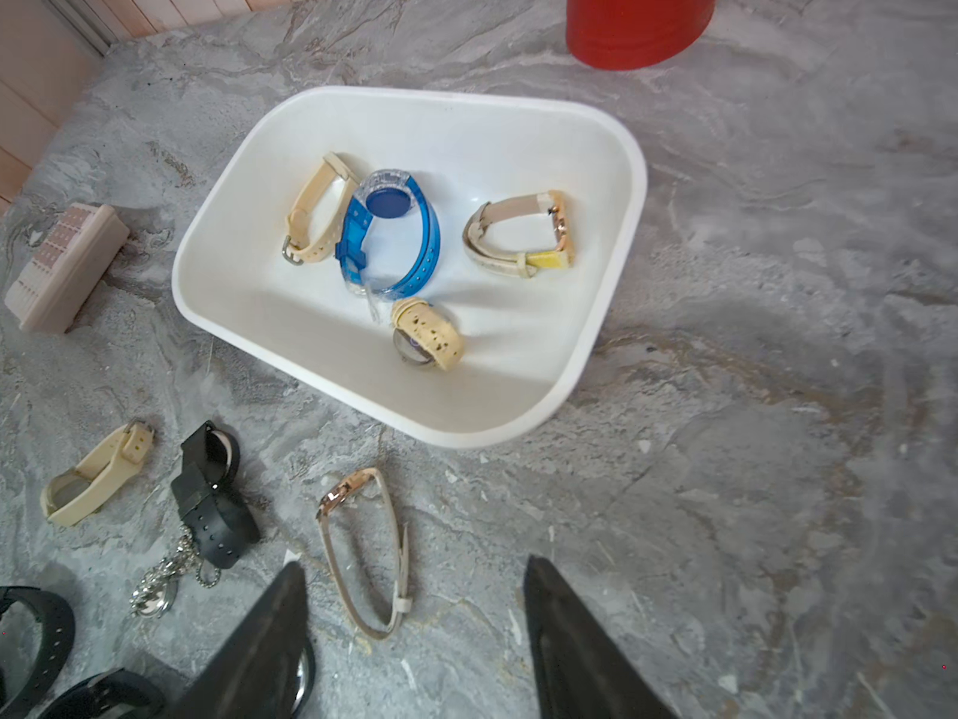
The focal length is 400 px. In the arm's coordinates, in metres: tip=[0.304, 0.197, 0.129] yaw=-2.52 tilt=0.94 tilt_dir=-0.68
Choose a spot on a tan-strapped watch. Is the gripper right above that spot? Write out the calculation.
Tan-strapped watch: at (402, 603)
Spot straight below the gripper: (503, 569)
Gap right in the picture ≈ -0.049 m
Gap up in the picture ≈ -0.014 m
Picture right, in the arm's axes = (cos(yaw), sin(yaw)) = (cos(-2.52), sin(-2.52)) = (-0.813, -0.582)
Picture up, in the arm's axes = (-sin(yaw), cos(yaw)) = (0.582, -0.813)
Move = gap right · picture right + gap up · picture up = -0.049 · (-0.813, -0.582) + (-0.014) · (0.582, -0.813) = (0.032, 0.040) m
Target = tip + move = (0.304, 0.197) + (0.032, 0.040) = (0.336, 0.237) m
Length of the move = √(0.032² + 0.040²) = 0.051 m
Lined up (within 0.02 m)? 0.051 ≥ 0.02, so no
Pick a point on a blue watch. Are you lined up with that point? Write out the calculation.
Blue watch: at (390, 193)
Spot straight below the gripper: (503, 569)
Gap right in the picture ≈ -0.051 m
Gap up in the picture ≈ 0.203 m
Picture right, in the arm's axes = (cos(yaw), sin(yaw)) = (cos(-2.52), sin(-2.52)) = (-0.813, -0.582)
Picture up, in the arm's axes = (-sin(yaw), cos(yaw)) = (0.582, -0.813)
Move = gap right · picture right + gap up · picture up = -0.051 · (-0.813, -0.582) + 0.203 · (0.582, -0.813) = (0.160, -0.135) m
Target = tip + move = (0.304, 0.197) + (0.160, -0.135) = (0.464, 0.062) m
Length of the move = √(0.160² + (-0.135)²) = 0.209 m
Lined up (within 0.02 m)? 0.209 ≥ 0.02, so no
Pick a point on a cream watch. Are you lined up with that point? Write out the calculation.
Cream watch: at (118, 455)
Spot straight below the gripper: (503, 569)
Gap right in the picture ≈ -0.253 m
Gap up in the picture ≈ 0.061 m
Picture right, in the arm's axes = (cos(yaw), sin(yaw)) = (cos(-2.52), sin(-2.52)) = (-0.813, -0.582)
Picture up, in the arm's axes = (-sin(yaw), cos(yaw)) = (0.582, -0.813)
Move = gap right · picture right + gap up · picture up = -0.253 · (-0.813, -0.582) + 0.061 · (0.582, -0.813) = (0.241, 0.098) m
Target = tip + move = (0.304, 0.197) + (0.241, 0.098) = (0.545, 0.295) m
Length of the move = √(0.241² + 0.098²) = 0.260 m
Lined up (within 0.02 m)? 0.260 ≥ 0.02, so no
